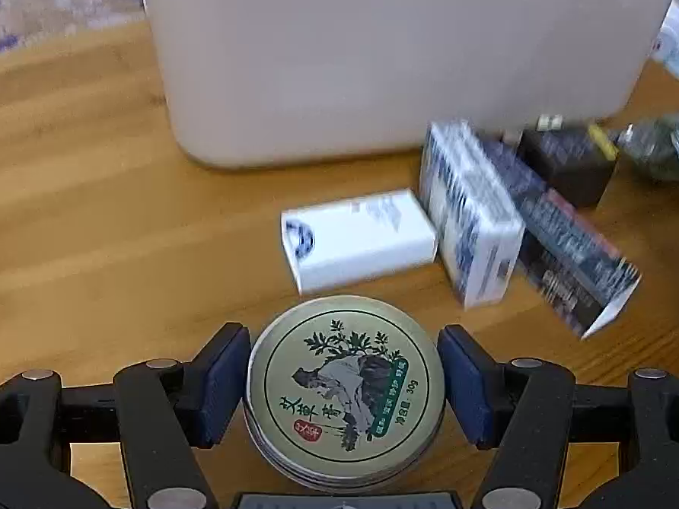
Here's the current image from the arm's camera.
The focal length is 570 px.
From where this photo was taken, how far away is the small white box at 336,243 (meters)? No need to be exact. ~0.23 meters
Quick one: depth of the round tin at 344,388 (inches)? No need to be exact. ~5 inches
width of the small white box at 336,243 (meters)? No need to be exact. ~0.04 meters
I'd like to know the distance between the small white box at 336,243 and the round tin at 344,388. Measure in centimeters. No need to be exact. ~10 centimeters
